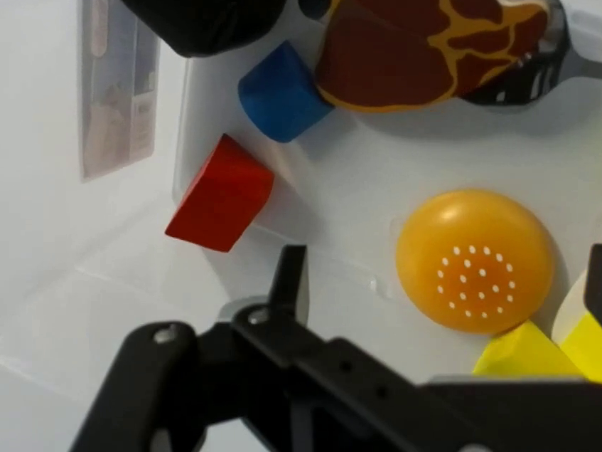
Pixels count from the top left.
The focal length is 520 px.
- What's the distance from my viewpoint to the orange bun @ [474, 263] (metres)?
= 0.226
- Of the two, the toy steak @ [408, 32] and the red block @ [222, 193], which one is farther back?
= red block
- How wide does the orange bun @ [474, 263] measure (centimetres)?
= 7.1
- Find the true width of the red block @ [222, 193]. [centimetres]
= 3.4
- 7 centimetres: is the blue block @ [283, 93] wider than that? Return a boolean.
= False
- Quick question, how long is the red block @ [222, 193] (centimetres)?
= 4.9
